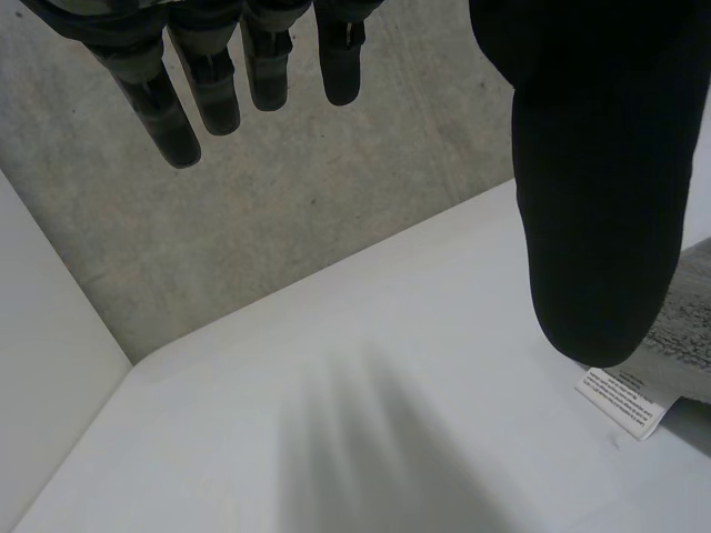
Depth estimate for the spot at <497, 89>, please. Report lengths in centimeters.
Around 64.9 cm
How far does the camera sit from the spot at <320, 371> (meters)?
Around 0.408 m
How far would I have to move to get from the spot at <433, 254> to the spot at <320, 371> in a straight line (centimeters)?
Around 21.2 cm
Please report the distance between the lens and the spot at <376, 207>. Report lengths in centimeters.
Around 65.6 cm
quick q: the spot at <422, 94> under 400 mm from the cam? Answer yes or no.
No
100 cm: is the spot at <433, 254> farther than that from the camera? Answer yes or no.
No
